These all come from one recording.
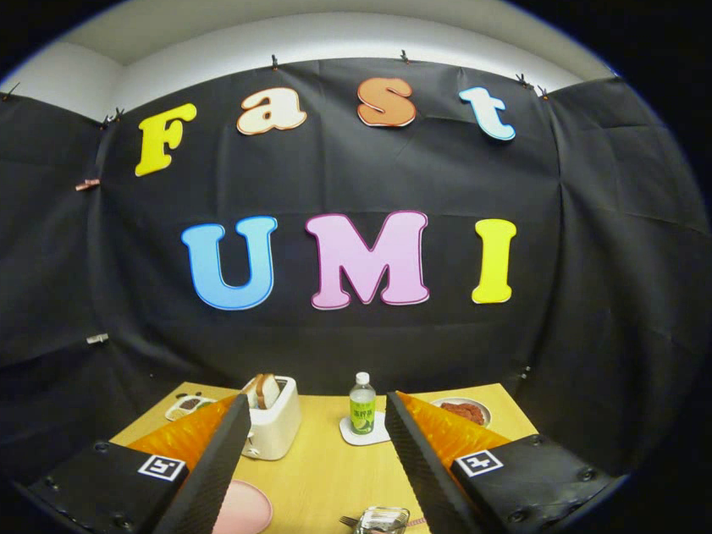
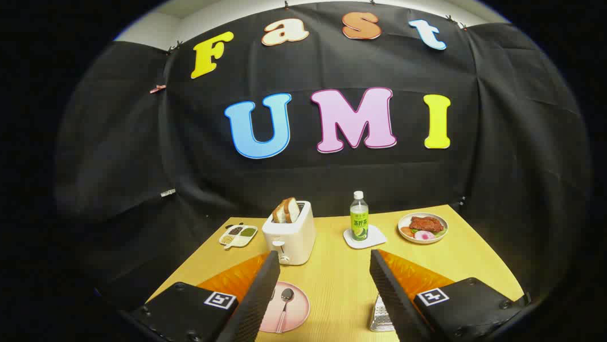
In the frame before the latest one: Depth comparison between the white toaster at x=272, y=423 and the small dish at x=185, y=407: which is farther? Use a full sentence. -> Comparing the small dish at x=185, y=407 and the white toaster at x=272, y=423, the more distant object is the small dish.
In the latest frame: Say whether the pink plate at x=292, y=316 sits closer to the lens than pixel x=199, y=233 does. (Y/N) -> Y.
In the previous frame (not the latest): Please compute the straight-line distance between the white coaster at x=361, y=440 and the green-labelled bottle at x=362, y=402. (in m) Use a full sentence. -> The Euclidean distance from the white coaster at x=361, y=440 to the green-labelled bottle at x=362, y=402 measures 0.137 m.
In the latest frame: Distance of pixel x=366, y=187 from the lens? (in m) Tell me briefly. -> The camera's distance to pixel x=366, y=187 comes out to 0.824 m.
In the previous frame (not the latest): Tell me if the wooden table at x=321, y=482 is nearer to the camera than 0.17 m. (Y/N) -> N.
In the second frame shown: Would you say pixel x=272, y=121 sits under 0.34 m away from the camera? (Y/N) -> N.
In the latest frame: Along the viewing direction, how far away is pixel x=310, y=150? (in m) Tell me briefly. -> The camera sees pixel x=310, y=150 at a depth of 0.827 m.
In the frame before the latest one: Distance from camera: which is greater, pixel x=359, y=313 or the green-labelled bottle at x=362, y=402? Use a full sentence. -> Of pixel x=359, y=313 and the green-labelled bottle at x=362, y=402, the one farther from the camera is pixel x=359, y=313.
